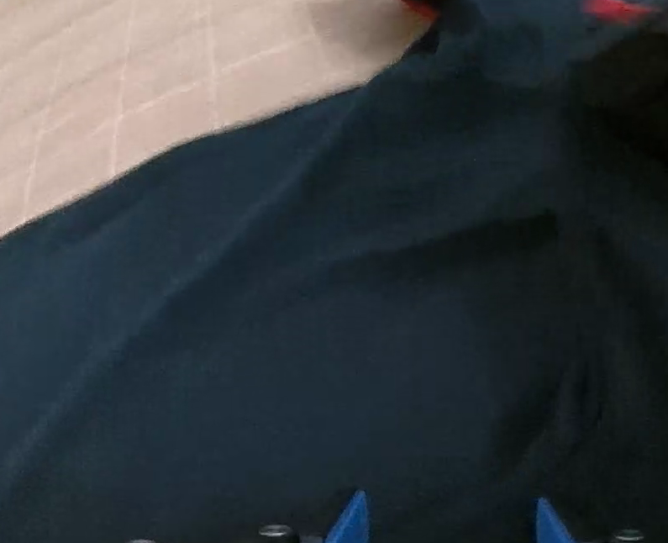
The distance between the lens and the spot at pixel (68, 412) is 24 cm.
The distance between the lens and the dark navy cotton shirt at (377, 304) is 23 cm.
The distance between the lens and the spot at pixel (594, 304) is 20 cm.
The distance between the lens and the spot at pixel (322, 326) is 23 cm.
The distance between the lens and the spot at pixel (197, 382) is 23 cm.
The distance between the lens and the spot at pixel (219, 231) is 27 cm.
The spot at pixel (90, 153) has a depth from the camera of 34 cm.
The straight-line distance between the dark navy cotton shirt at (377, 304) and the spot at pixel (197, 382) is 7 cm.
